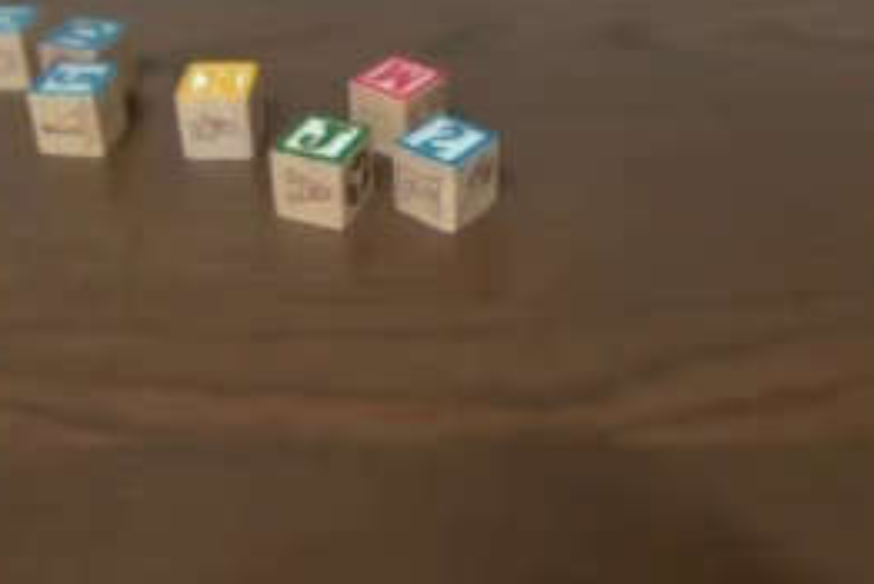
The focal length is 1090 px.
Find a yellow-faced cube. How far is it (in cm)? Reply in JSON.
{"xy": [218, 91], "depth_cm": 44.3}
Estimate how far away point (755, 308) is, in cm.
36.9
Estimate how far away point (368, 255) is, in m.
0.399
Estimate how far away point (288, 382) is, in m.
0.343
